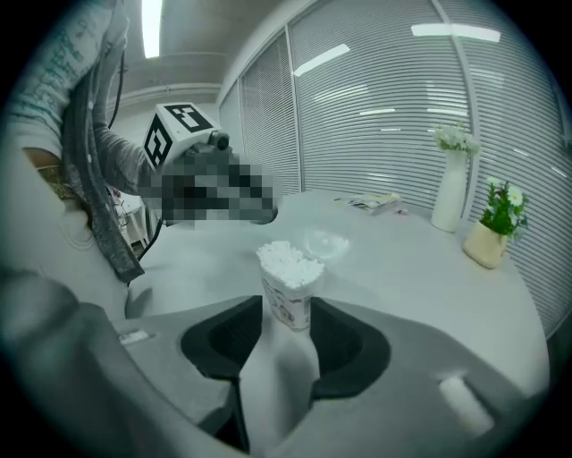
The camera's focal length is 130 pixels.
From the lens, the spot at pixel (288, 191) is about 133 centimetres away.
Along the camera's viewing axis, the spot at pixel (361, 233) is 30 centimetres out.
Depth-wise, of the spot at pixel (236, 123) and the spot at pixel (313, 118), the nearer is the spot at pixel (313, 118).
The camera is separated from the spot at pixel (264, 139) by 134 centimetres.
